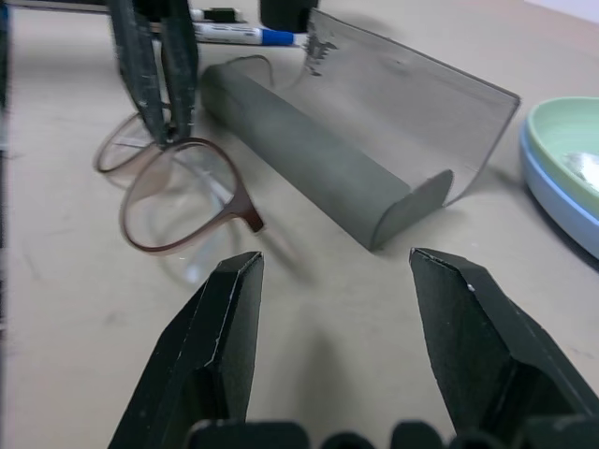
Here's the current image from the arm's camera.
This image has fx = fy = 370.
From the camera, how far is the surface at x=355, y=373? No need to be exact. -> About 5 in from the camera.
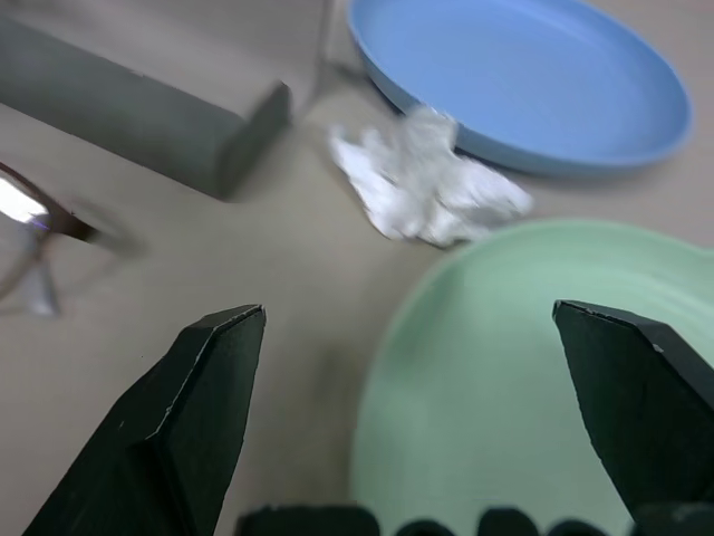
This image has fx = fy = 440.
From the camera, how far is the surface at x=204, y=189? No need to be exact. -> About 6 in from the camera.
